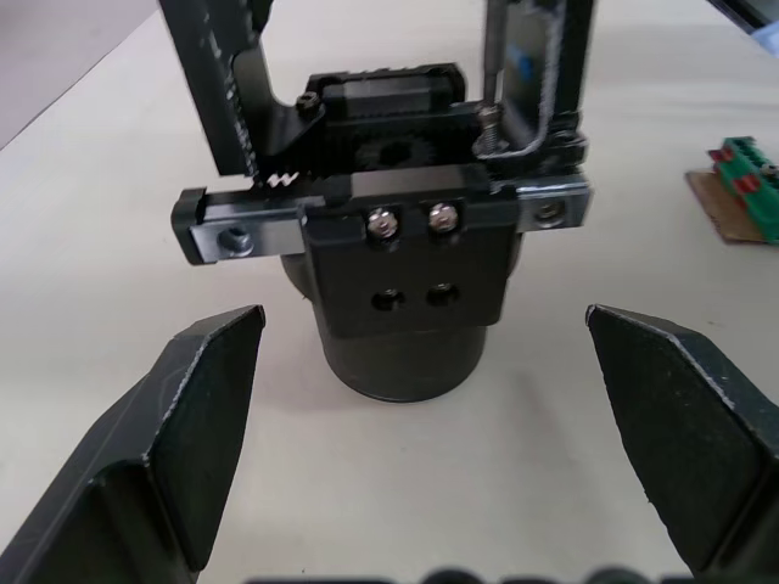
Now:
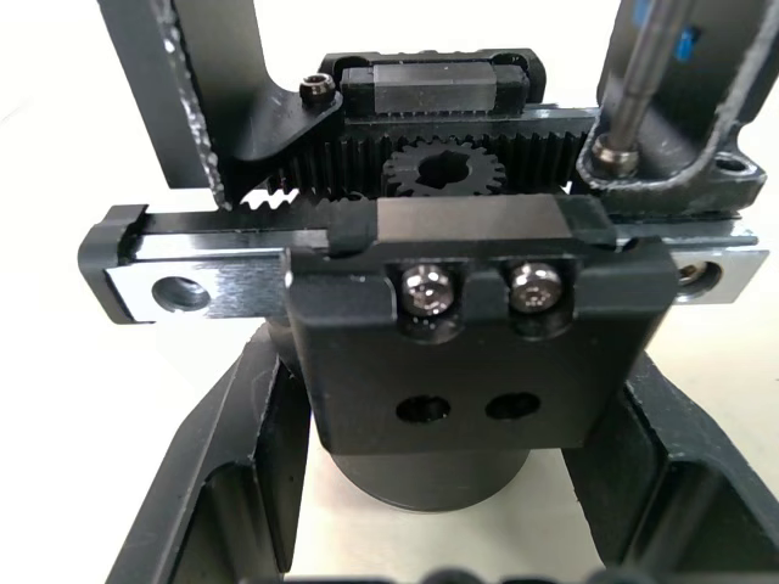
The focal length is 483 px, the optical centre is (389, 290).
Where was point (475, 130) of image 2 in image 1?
[417, 125]
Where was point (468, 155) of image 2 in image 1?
[411, 142]
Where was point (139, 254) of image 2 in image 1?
[207, 217]
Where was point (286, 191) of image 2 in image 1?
[292, 174]
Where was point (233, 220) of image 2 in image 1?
[262, 194]
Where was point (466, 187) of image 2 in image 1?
[410, 164]
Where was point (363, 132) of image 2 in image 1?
[340, 131]
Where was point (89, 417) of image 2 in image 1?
[139, 365]
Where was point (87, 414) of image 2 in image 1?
[136, 362]
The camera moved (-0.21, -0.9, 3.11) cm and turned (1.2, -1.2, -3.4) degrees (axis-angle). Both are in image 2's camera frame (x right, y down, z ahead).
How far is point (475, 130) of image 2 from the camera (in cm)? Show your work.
Match in image 1: (417, 125)
Lens distortion: small
With the camera's turn undone = (417, 125) rotated by (-1.2, 1.2, 3.4) degrees = (436, 138)
Disparity in x = 436 - 475 = -39 px
Pixels from centre = 436 - 389 = 47 px
Depth = (focal length * move right - pixels from centre * move ahead) / disparity = (483 * (-0.21) - 47 * 3.11) / (-39) = (-101.43 - 146.17) / (-39) = -247.6 / (-39) = 6.3 cm
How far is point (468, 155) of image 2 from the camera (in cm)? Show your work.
Match in image 1: (411, 142)
Lens distortion: small
With the camera's turn undone = (411, 142) rotated by (-1.2, 1.2, 3.4) degrees = (429, 155)
Disparity in x = 429 - 468 = -39 px
Pixels from centre = 429 - 389 = 40 px
Depth = (focal length * move right - pixels from centre * move ahead) / disparity = (483 * (-0.21) - 40 * 3.11) / (-39) = (-101.43 - 124.4) / (-39) = -225.83 / (-39) = 5.8 cm
